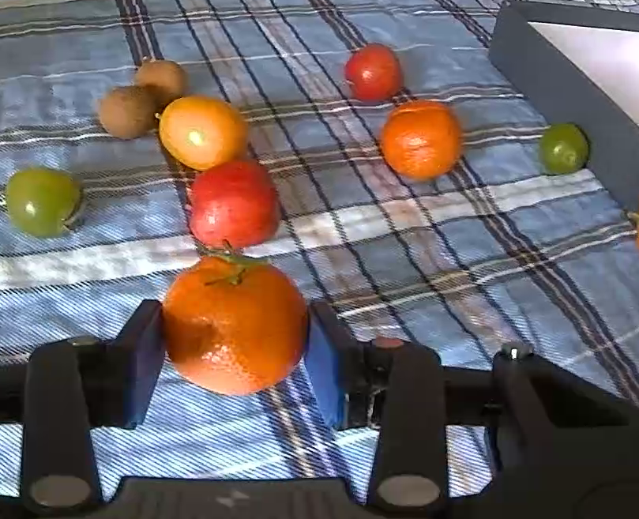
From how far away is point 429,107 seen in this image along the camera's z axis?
10.31 inches

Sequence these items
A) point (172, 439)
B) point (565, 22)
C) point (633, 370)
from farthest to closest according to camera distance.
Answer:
point (565, 22), point (633, 370), point (172, 439)

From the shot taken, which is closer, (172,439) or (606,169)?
(172,439)

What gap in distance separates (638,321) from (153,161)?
0.737 feet

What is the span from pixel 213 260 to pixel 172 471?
0.214ft

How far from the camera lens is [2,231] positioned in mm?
209

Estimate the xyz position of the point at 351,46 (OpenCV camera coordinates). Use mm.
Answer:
(21, -126, 338)

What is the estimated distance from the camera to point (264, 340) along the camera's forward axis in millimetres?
139

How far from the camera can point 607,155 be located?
0.287 m

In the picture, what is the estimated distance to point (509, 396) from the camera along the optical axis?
87 millimetres

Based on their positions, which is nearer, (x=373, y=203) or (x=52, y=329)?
(x=52, y=329)

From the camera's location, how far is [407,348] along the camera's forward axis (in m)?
0.107

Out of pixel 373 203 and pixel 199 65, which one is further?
pixel 199 65

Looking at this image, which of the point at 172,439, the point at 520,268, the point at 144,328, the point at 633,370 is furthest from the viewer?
the point at 520,268

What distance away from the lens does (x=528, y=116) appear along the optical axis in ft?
1.067

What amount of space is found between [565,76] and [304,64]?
0.492ft

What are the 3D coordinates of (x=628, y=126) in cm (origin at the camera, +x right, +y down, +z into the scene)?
(16.2, -6.2, 27.0)

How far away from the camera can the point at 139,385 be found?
10.7cm

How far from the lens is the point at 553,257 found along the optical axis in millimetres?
251

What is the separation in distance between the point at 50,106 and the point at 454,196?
0.654 feet

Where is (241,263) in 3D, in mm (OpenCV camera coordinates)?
(-20, 1, 148)

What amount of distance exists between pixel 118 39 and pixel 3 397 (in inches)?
10.73

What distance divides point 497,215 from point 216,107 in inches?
5.42
